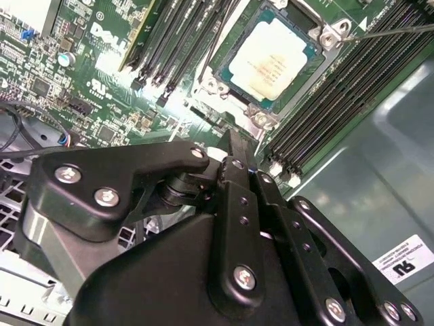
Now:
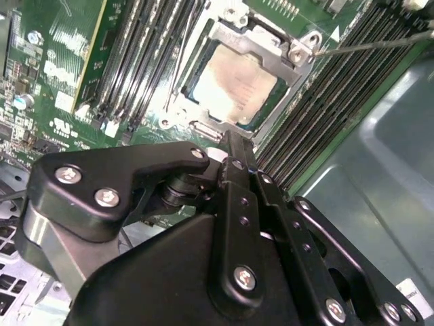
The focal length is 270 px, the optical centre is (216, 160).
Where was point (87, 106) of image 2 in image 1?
[130, 68]
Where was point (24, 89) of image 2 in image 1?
[69, 47]
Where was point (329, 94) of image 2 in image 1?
[350, 79]
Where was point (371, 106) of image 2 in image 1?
[386, 95]
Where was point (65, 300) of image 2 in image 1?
hidden
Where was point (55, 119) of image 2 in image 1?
[93, 80]
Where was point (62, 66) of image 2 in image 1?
[108, 29]
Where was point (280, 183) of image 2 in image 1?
[295, 161]
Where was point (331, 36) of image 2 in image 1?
[359, 25]
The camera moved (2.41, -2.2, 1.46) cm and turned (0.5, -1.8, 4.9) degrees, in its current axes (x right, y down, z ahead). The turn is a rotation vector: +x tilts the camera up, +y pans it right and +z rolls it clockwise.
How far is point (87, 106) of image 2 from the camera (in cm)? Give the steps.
Match in image 1: (130, 68)
Lens distortion: small
Without the rotation = (130, 68) rotated by (-0.5, 1.8, -4.9) degrees = (132, 79)
Parallax in x = 132 - 87 = 45 px
Pixels from centre = 132 - 216 = -84 px
Depth = (focal length * move right - pixels from centre * move ahead) / parallax = (270 * 2.41 - (-84) * 1.46) / 45 = (650.7 - (-122.64)) / 45 = 773.34 / 45 = 17.2 cm
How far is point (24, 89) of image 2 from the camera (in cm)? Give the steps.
Match in image 1: (69, 47)
Lens distortion: small
Without the rotation = (69, 47) rotated by (-0.5, 1.8, -4.9) degrees = (72, 64)
Parallax in x = 72 - 24 = 48 px
Pixels from centre = 72 - 216 = -144 px
Depth = (focal length * move right - pixels from centre * move ahead) / parallax = (270 * 2.41 - (-144) * 1.46) / 48 = (650.7 - (-210.24)) / 48 = 860.94 / 48 = 17.9 cm
